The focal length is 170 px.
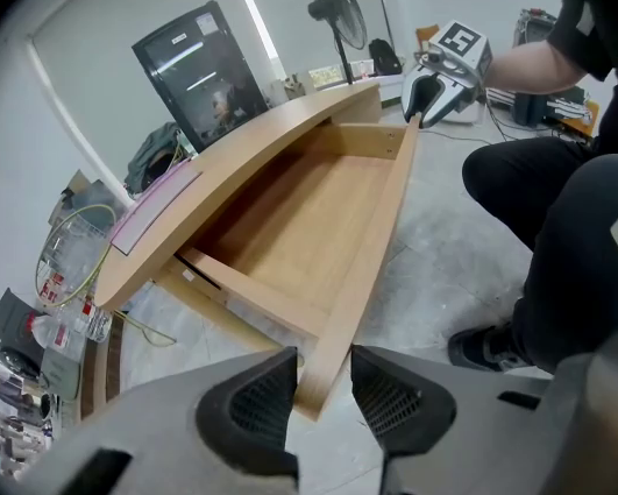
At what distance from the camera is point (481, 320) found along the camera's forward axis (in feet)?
1.084

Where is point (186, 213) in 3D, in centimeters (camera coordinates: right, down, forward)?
(-11.4, -3.3, 14.8)

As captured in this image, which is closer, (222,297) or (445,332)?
(222,297)

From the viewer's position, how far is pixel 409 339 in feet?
1.269

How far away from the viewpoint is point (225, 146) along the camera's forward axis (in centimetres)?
36.3

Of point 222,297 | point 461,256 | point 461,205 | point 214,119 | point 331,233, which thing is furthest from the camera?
point 214,119

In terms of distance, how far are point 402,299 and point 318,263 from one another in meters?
0.413

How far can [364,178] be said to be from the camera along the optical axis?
9.28 inches

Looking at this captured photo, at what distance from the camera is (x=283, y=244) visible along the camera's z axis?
0.652ft

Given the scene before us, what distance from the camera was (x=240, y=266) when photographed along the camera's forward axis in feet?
0.652

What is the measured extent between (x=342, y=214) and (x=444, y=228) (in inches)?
22.66

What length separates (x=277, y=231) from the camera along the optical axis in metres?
0.213

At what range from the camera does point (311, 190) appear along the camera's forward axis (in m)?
0.245

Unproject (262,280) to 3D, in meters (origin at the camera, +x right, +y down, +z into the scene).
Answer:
(-0.048, 0.033, 0.177)

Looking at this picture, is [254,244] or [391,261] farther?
[391,261]

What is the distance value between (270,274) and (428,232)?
62.2 centimetres

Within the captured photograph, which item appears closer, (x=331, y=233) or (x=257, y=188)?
(x=331, y=233)

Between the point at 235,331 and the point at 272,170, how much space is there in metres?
0.332

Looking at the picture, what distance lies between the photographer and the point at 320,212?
214mm

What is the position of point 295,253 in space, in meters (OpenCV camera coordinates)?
(-0.015, 0.006, 0.187)

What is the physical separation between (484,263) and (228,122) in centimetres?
116.2

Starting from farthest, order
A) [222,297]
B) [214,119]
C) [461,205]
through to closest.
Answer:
1. [214,119]
2. [461,205]
3. [222,297]

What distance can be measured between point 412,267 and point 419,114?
430mm
